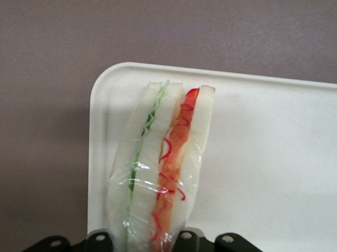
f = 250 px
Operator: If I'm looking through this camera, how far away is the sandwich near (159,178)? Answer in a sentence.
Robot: The estimated depth of the sandwich near (159,178) from the camera is 132 mm.
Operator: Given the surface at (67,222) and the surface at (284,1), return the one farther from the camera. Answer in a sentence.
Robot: Of the pair the surface at (67,222) and the surface at (284,1), the one farther out is the surface at (67,222).
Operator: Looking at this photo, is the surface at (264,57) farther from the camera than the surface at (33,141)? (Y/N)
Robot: N
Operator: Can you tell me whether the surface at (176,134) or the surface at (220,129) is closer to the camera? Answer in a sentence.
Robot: In the comparison between the surface at (176,134) and the surface at (220,129), the closer to the camera is the surface at (176,134).
